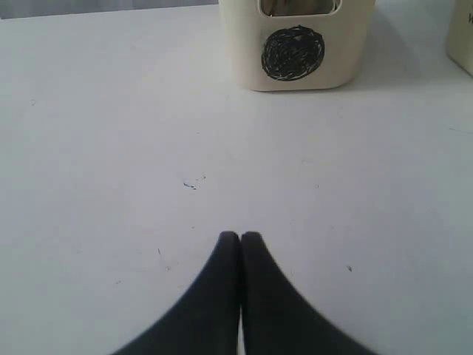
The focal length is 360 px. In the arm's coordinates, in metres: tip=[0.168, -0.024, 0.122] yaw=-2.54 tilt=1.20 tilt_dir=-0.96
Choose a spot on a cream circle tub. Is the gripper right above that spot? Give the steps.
Cream circle tub: pixel (295, 74)
Spot straight below the gripper: below the picture
Error right in the picture ≈ 0.061 m
Error up in the picture ≈ 0.277 m
Picture right, in the arm's axes = (cos(yaw), sin(yaw)) = (cos(-2.54), sin(-2.54)) = (-0.824, -0.566)
Picture up, in the arm's axes = (-sin(yaw), cos(yaw)) = (0.566, -0.824)
Move = error right · picture right + error up · picture up = 0.061 · (-0.824, -0.566) + 0.277 · (0.566, -0.824) = (0.107, -0.263) m
New position = tip + move = (0.168, -0.024) + (0.107, -0.263) = (0.275, -0.287) m
Distance to move = √(0.107² + (-0.263)²) = 0.284 m
Lined up (within 0.02 m)? 0.284 ≥ 0.02, so no
